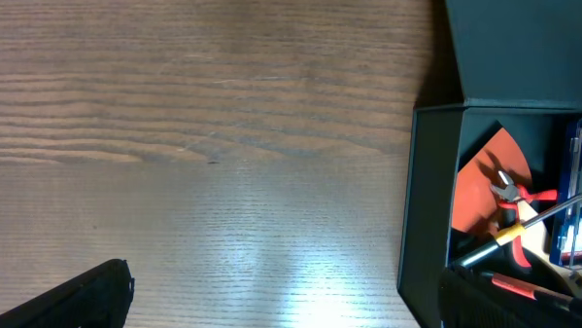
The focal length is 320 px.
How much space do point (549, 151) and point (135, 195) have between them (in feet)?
1.276

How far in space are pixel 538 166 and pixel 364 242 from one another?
0.177 m

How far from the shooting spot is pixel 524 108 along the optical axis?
213 millimetres

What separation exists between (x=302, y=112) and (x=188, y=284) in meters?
0.200

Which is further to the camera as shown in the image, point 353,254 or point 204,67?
point 353,254

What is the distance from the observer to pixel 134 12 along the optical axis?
10.67 inches

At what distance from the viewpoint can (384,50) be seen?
0.282 metres

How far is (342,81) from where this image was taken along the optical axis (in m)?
0.285

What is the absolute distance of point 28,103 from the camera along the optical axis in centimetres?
27.8

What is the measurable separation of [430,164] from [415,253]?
3.14 inches

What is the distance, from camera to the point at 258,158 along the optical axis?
29.1 centimetres

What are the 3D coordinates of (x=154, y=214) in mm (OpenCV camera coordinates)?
(-129, 48, 295)

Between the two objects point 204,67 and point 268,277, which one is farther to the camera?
point 268,277

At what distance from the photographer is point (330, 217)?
301 mm

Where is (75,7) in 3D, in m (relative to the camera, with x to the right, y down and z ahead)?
(-0.187, -0.135, 0.269)

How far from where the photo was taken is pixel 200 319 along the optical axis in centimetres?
31.1

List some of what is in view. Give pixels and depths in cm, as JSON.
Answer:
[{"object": "container", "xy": [425, 206], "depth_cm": 26.2}, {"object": "orange sheet", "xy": [483, 182], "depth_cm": 28.5}]
